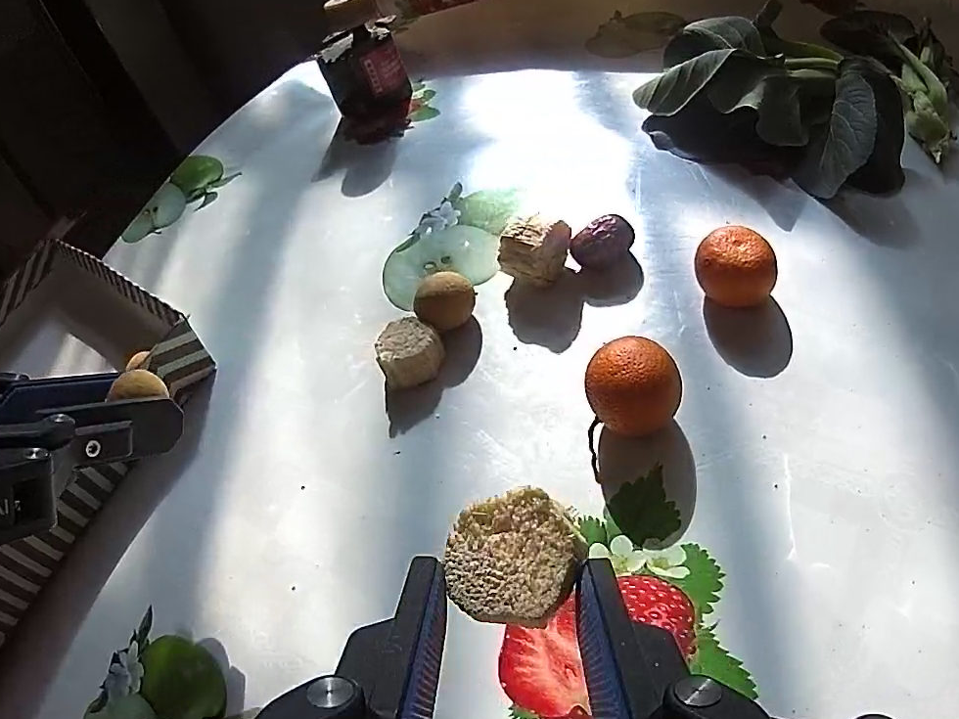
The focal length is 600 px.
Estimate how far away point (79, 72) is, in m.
1.287
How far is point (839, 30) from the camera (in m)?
0.311
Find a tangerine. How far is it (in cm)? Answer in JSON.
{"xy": [736, 261], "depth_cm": 19.8}
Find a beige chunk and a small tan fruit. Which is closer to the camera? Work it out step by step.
Beige chunk: pixel (513, 549), depth ≈ 11.8 cm
Small tan fruit: pixel (447, 297), depth ≈ 23.2 cm
Depths: 11.8 < 23.2
Answer: beige chunk
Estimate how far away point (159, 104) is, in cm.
145.7
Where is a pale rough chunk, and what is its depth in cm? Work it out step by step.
Location: (534, 244)
Edge pixels: (499, 241), (566, 256)
Span in pixels = √((566 - 499)² + (256 - 241)²) = 69 px
Physical span ≈ 2.8 cm
Distance = focal length × physical span / span in pixels = 600 × 2.8 / 69 = 24.3 cm
